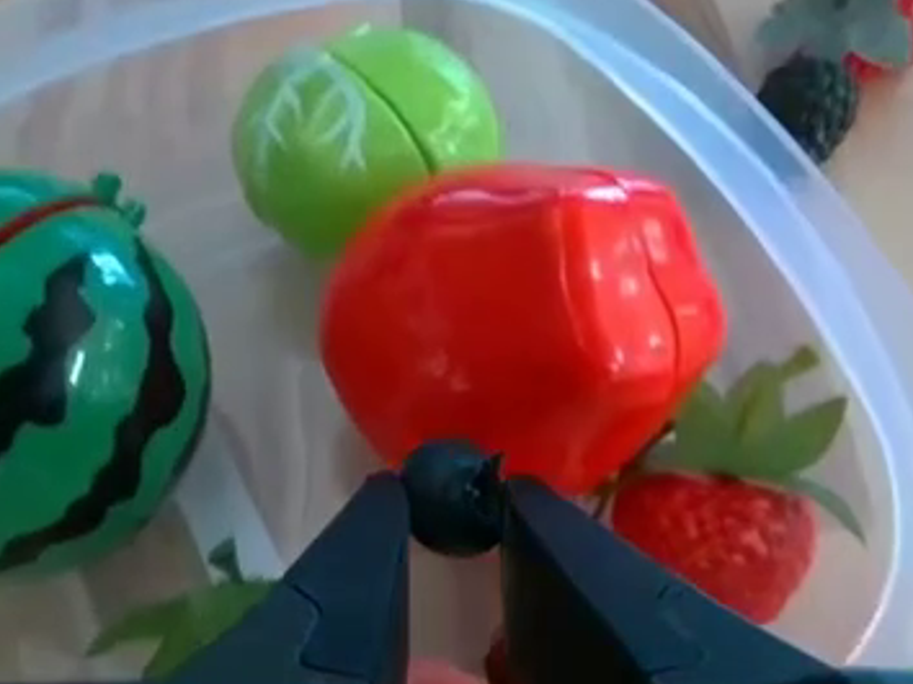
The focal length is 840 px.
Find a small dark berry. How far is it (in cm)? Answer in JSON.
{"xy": [450, 494], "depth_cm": 10.5}
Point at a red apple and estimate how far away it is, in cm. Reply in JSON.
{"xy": [522, 326], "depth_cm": 11.1}
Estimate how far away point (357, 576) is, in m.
0.076
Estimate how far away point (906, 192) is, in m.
0.196
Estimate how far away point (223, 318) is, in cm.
17.4
